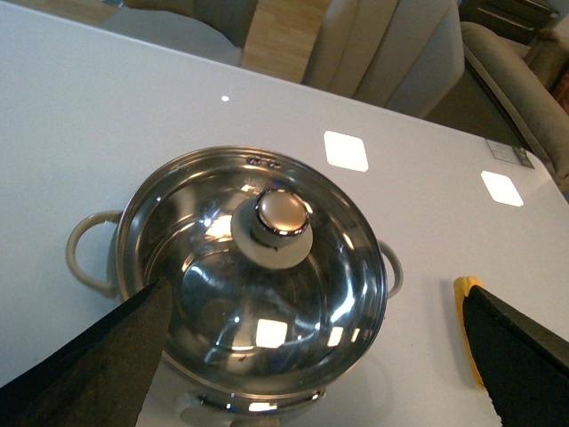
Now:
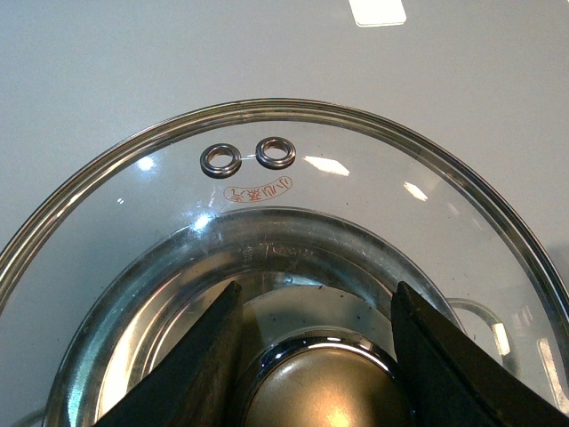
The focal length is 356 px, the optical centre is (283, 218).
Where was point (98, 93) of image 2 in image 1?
[153, 98]
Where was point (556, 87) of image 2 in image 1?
[458, 188]
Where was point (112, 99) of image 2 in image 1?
[162, 104]
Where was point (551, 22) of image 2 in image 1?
[459, 153]
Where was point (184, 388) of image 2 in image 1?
on the gripper
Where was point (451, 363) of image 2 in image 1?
on the gripper
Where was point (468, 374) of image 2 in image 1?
on the gripper
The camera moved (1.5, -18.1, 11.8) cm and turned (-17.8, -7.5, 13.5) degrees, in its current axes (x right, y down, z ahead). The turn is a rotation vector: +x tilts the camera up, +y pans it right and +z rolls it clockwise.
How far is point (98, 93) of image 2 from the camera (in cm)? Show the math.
Match in image 1: (153, 98)
Lens distortion: small
With the camera's turn undone = (153, 98) rotated by (17.8, 7.5, -13.5) degrees = (148, 1)
Parallax in y = 1 - 93 = -92 px
Pixels from centre = 1 - 218 = -217 px
Depth = (focal length · move down - pixels from centre · move ahead) / parallax = (356 · (-18.1) - (-217) · 11.8) / (-92) = (-6443.6 - (-2560.6)) / (-92) = -3883 / (-92) = 42.2 cm
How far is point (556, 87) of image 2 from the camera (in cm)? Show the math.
Match in image 1: (458, 188)
Lens distortion: small
With the camera's turn undone = (458, 188) rotated by (17.8, 7.5, -13.5) degrees = (514, 7)
Parallax in y = 7 - 87 = -80 px
Pixels from centre = 7 - 218 = -211 px
Depth = (focal length · move down - pixels from centre · move ahead) / parallax = (356 · (-18.1) - (-211) · 11.8) / (-80) = (-6443.6 - (-2489.8)) / (-80) = -3953.8 / (-80) = 49.4 cm
